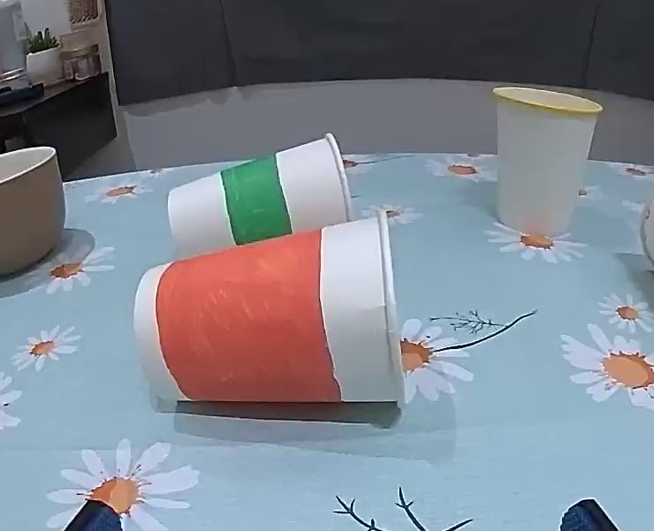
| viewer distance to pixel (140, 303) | 7.2in |
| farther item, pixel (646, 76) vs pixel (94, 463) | pixel (646, 76) |
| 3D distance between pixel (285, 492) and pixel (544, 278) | 7.7in |
